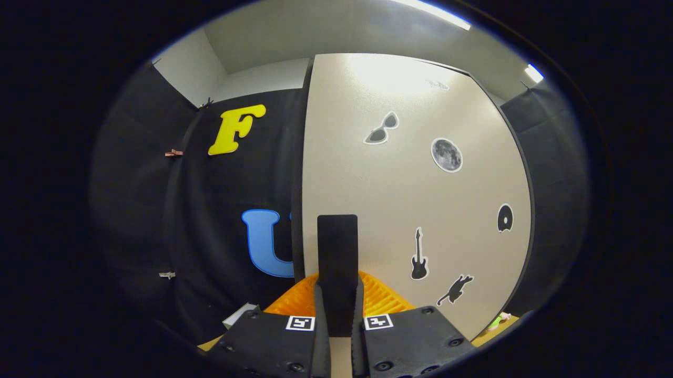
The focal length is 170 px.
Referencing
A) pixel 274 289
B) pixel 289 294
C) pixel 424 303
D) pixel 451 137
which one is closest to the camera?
pixel 289 294

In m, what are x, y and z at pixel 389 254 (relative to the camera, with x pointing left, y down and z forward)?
(-0.050, 0.067, 0.145)

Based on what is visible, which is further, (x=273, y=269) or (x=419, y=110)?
(x=273, y=269)

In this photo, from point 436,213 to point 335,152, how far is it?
12.8 cm

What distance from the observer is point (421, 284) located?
0.134 meters

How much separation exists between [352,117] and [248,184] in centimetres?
58.9

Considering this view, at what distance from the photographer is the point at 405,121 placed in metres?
0.173

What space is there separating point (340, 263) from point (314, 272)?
0.044 meters

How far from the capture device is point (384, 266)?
0.142 metres

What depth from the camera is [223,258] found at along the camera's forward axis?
1.854 feet

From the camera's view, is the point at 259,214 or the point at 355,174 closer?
the point at 355,174

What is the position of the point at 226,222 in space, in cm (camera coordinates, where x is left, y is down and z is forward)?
(47.0, 14.2, 59.2)

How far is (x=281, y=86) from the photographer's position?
2.706 feet

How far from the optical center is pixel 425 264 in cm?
14.0

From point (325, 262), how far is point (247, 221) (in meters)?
0.605

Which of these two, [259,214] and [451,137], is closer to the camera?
[451,137]

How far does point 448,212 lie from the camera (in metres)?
0.148

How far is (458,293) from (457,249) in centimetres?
7.0

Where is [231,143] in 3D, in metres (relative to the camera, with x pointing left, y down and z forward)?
(0.504, -0.268, 0.646)

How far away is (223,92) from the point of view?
771mm

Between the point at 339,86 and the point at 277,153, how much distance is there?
0.520 meters

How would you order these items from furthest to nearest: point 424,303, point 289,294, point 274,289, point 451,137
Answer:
point 274,289
point 451,137
point 424,303
point 289,294

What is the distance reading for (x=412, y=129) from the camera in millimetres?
170
